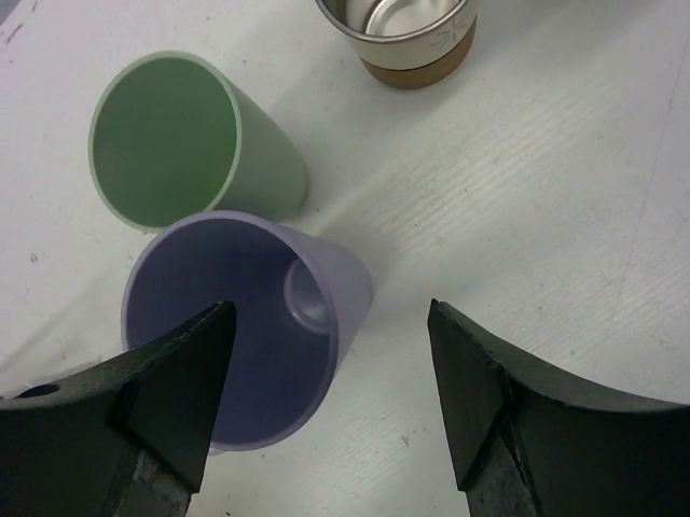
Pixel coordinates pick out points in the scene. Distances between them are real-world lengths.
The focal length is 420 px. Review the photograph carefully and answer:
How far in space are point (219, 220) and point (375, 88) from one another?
5.80 inches

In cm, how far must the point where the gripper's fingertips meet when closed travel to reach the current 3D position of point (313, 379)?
5.8

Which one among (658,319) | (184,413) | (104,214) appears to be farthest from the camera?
(104,214)

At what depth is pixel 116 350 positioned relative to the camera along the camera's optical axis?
31.6 centimetres

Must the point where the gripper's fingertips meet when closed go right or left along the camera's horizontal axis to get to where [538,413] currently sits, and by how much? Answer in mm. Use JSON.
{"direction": "right", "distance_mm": 35}

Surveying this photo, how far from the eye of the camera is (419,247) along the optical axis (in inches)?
10.06

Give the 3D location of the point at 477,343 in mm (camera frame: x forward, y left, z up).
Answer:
(99, -30, -19)

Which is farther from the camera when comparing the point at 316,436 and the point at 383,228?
the point at 316,436

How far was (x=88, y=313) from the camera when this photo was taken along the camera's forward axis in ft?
1.050

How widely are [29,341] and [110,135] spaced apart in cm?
24.3

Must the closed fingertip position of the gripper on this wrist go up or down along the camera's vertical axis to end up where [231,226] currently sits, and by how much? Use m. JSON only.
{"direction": "up", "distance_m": 0.039}

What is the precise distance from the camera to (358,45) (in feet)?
0.612

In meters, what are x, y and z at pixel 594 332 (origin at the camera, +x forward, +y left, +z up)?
(0.234, -0.136, -0.040)

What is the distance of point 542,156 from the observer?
0.235 m

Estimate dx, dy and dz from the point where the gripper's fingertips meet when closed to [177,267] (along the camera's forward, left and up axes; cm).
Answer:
(2.3, 6.3, 2.2)

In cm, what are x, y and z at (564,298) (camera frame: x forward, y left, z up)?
(23.7, -12.1, -2.1)

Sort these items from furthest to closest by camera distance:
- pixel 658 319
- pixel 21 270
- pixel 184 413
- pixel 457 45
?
pixel 21 270 > pixel 658 319 > pixel 457 45 > pixel 184 413

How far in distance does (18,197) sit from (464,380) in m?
0.380

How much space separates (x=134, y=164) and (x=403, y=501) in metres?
0.254

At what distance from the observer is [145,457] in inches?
3.50

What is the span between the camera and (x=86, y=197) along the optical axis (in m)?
0.314

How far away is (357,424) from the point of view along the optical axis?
273 millimetres

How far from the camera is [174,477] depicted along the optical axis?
102 mm

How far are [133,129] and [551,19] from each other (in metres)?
0.228

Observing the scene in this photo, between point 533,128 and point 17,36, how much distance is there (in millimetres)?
382

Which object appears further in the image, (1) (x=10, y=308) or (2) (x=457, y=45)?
(1) (x=10, y=308)

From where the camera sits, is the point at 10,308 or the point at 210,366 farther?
the point at 10,308
